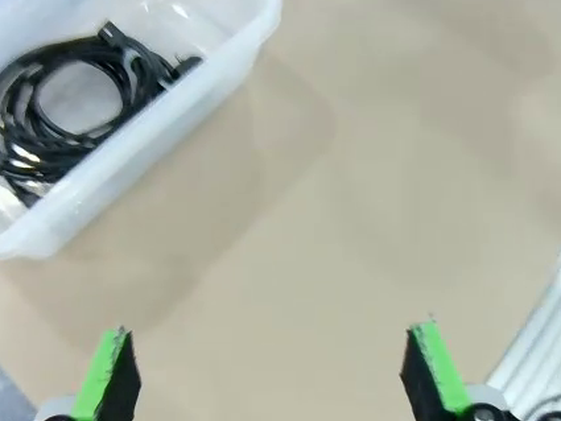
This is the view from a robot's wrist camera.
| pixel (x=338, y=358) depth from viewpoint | 0.407 m |
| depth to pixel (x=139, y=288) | 0.405 m |
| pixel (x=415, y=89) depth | 0.508 m |
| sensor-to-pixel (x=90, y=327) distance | 0.389 m |
